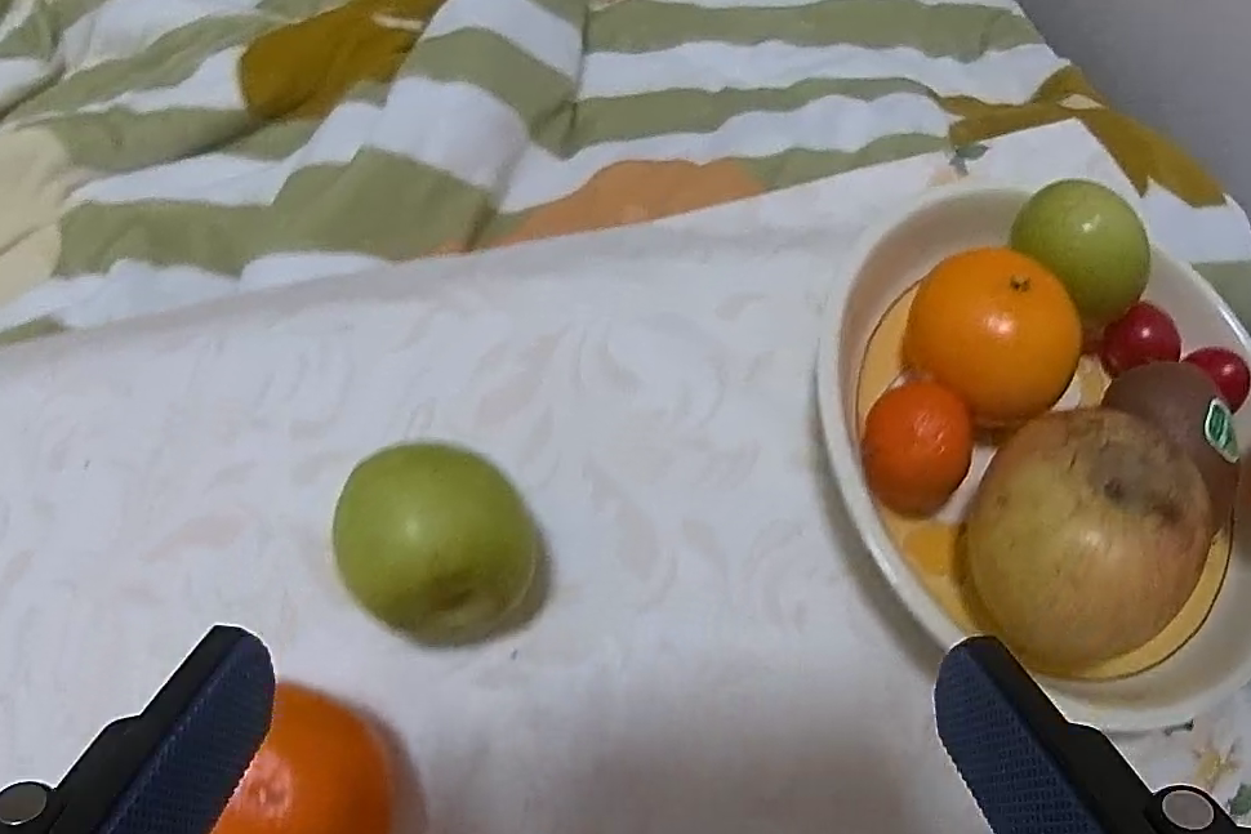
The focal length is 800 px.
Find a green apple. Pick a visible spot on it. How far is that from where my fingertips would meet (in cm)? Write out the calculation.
Where the fingertips would meet: at (605, 618), depth ≈ 13.1 cm
Green apple: at (437, 548), depth ≈ 17.9 cm
Forward = object depth − fingertip depth = 17.9 − 13.1 = 4.8 cm
Right of the fingertips ≈ -3.9 cm
Down from the fingertips ≈ -0.3 cm
Distance = √(forward² + right² + down²) = √(4.8² + (-3.9)² + (-0.3)²) = 6.2 cm
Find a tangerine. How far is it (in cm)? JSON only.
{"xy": [302, 828], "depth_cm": 15.0}
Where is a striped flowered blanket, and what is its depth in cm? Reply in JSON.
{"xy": [280, 54], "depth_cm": 55.2}
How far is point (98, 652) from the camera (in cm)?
20.0
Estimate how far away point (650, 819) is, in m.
0.191
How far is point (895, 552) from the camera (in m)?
0.194
